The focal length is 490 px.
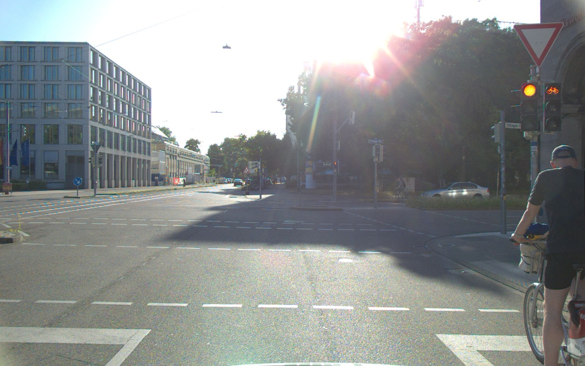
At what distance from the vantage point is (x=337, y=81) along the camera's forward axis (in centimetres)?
4543

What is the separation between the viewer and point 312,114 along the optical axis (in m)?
48.0

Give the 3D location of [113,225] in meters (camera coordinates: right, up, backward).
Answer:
(-6.06, -1.41, -16.19)

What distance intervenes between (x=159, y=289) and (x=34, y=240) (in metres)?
6.61

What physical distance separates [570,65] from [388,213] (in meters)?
11.1

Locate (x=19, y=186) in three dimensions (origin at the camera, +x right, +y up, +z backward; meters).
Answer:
(-38.17, -0.88, -67.55)

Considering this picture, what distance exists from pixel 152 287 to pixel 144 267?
1.67m

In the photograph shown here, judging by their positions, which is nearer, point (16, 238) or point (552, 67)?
point (16, 238)

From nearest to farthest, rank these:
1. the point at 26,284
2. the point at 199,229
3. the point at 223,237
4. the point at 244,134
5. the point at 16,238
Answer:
the point at 26,284
the point at 16,238
the point at 223,237
the point at 199,229
the point at 244,134

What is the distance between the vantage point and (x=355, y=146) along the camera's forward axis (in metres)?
45.2

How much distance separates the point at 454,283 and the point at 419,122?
119 feet

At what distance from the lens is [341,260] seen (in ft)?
33.5

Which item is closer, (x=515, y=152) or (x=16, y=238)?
(x=16, y=238)

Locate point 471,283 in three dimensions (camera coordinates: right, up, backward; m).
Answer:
(2.80, -1.59, -7.91)

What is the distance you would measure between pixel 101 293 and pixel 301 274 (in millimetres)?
3207

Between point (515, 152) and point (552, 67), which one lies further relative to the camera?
point (515, 152)

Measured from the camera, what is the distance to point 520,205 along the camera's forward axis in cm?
2462

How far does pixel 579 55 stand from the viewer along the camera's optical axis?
1307 centimetres

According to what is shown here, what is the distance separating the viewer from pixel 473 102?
4305 cm

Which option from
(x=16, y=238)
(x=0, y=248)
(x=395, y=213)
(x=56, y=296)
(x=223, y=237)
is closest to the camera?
(x=56, y=296)

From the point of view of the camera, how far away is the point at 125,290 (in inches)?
273

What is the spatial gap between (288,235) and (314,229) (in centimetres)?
219

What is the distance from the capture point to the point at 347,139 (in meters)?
44.7
